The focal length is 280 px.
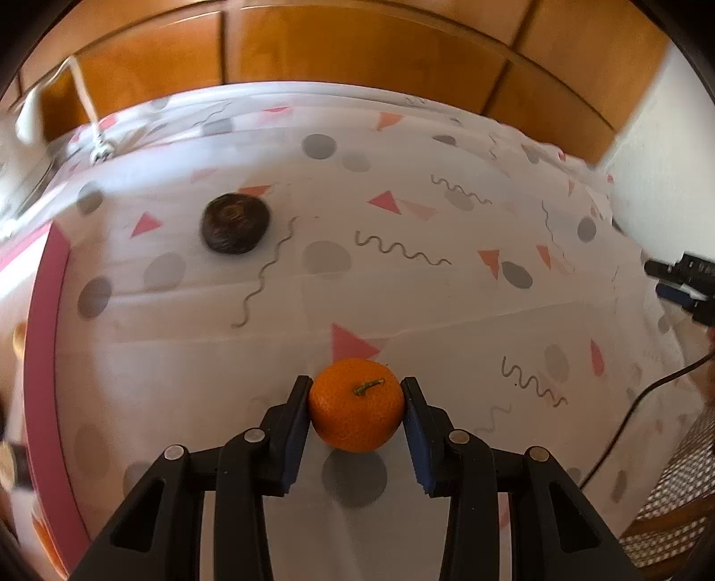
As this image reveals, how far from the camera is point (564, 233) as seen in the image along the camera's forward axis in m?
0.234

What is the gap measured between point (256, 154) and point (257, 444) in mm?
222

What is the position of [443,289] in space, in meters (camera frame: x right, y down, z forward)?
(0.057, -0.014, 0.170)

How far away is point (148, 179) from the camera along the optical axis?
6.42 inches

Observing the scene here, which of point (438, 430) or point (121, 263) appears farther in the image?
point (121, 263)

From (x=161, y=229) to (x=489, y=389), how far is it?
23.5cm

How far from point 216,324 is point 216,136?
176 millimetres

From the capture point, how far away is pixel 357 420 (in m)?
0.089

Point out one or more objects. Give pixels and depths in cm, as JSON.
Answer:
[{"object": "mandarin", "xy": [356, 404], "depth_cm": 9.0}, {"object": "patterned tablecloth", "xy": [447, 304], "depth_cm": 16.5}, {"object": "dark round fruit", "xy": [235, 223], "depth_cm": 13.9}]

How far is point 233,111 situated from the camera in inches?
8.71

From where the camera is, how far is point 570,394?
150 millimetres

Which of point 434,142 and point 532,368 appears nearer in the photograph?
point 532,368

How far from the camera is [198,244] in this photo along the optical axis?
0.491 feet

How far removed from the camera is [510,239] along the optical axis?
21.4 cm

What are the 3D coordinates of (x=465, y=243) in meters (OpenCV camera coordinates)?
(0.086, -0.053, 0.197)

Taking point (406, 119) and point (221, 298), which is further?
point (406, 119)

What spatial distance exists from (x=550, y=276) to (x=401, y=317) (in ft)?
0.538

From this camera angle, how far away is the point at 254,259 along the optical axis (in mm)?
153
